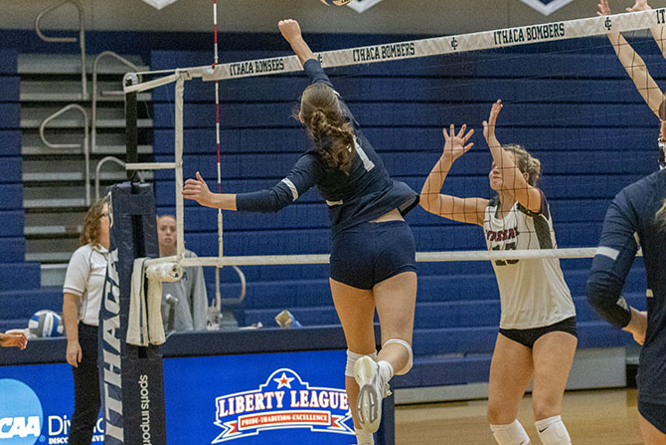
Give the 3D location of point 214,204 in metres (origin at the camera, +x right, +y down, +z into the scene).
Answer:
(-0.49, -0.07, 8.59)

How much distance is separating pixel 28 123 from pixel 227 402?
26.5ft

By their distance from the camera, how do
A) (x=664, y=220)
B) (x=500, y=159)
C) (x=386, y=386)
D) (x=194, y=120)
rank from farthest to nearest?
(x=194, y=120), (x=500, y=159), (x=386, y=386), (x=664, y=220)

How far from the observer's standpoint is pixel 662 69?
22.5m

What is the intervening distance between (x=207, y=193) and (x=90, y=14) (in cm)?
1382

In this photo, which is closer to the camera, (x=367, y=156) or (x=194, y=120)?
(x=367, y=156)

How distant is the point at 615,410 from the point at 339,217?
1096 cm

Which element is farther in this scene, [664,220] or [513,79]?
[513,79]

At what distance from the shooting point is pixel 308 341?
48.3 ft

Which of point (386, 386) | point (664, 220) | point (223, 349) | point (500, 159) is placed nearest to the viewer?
point (664, 220)

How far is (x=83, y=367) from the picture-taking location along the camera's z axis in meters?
13.1

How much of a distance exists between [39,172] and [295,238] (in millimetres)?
2799

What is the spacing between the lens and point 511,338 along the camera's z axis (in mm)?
10473

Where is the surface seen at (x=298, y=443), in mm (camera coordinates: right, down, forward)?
(-242, 1559, 14571)

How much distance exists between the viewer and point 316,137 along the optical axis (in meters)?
8.73

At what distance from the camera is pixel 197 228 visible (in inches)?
843

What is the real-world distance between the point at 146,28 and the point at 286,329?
8.32 m

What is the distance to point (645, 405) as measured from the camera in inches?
206

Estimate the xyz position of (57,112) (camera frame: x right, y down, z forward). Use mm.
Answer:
(-2868, -1137, 21463)

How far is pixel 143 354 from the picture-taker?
12.0 metres

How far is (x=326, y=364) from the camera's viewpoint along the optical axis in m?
14.8

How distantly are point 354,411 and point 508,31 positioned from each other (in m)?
2.50

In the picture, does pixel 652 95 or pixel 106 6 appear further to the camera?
pixel 106 6
